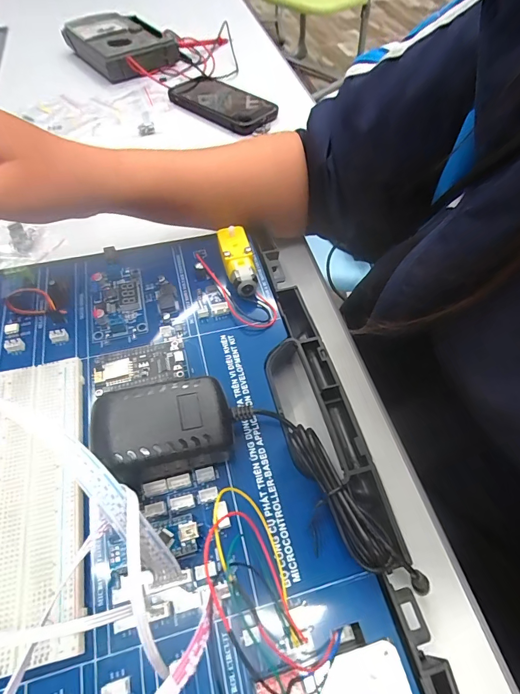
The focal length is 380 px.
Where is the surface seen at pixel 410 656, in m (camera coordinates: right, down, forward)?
(0.074, 0.152, 0.185)

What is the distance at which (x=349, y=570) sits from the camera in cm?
20.2

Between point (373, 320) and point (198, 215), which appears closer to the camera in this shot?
point (373, 320)

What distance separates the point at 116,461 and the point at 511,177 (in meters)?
0.25

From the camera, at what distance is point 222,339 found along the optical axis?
280 mm

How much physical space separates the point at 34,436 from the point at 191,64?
1.907 ft

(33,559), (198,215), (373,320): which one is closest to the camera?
(33,559)

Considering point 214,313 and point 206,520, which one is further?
point 214,313

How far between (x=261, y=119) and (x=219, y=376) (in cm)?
38.4

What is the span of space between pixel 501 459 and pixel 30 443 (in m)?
0.31

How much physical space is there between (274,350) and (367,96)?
183 mm

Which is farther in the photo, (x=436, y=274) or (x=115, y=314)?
(x=115, y=314)

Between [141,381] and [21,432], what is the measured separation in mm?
76

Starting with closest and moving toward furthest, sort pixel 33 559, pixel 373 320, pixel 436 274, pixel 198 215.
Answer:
pixel 33 559 < pixel 436 274 < pixel 373 320 < pixel 198 215

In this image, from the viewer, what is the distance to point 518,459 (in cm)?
24.0

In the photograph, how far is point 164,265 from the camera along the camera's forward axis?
311mm

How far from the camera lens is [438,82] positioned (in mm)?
208

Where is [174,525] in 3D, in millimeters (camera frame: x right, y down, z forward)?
(-46, 95, 201)

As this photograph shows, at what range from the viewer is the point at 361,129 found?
0.26 m

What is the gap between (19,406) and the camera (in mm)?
238

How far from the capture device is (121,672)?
0.584 ft

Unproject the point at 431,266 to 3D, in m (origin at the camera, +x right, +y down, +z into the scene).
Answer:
(0.105, -0.049, 0.230)

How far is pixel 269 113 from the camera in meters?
0.49
